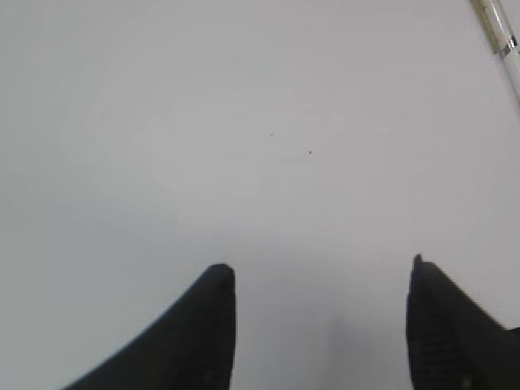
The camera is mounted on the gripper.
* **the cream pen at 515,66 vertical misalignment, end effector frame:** up by 1.3 centimetres
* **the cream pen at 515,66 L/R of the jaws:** right
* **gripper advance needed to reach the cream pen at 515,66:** 22.4 centimetres
